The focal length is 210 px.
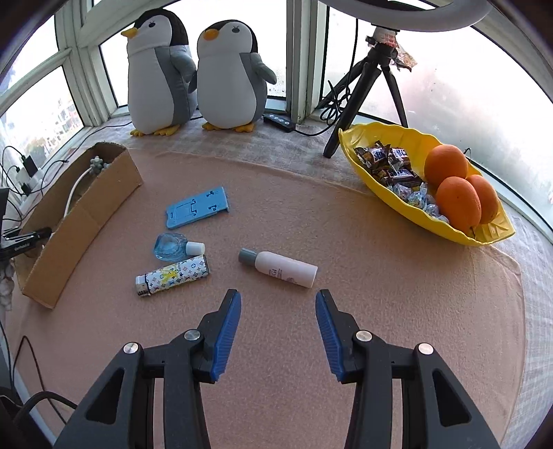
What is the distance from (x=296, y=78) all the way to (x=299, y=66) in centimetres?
2.5

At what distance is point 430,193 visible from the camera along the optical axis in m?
0.253

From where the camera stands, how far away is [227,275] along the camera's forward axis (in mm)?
200

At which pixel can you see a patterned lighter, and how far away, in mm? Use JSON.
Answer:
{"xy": [173, 276], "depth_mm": 187}

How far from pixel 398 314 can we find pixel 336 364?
0.145m

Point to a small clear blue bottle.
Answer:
[176,246]

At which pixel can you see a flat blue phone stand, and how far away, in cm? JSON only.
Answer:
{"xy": [197, 206], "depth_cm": 23.9}

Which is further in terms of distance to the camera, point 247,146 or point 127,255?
point 247,146

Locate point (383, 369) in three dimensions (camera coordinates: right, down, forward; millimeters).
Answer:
(36, 44, 56)

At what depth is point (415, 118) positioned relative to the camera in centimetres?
30.2

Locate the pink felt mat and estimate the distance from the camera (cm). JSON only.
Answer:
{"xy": [346, 276], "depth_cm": 19.8}

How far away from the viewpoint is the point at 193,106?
1.161ft

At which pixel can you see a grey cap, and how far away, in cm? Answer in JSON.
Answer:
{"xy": [247, 257], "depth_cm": 19.5}

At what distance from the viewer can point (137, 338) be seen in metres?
0.161

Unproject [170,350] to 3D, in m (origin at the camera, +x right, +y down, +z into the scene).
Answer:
(-0.040, 0.041, 0.065)

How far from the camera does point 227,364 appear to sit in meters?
0.155

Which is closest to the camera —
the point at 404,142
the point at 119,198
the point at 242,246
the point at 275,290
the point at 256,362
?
the point at 256,362

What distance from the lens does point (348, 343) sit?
7.2cm

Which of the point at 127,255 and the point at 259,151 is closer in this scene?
the point at 127,255

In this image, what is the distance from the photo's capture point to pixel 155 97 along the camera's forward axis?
29.8 centimetres

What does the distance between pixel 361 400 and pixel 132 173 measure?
1.138 feet

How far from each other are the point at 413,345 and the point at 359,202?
0.579 feet
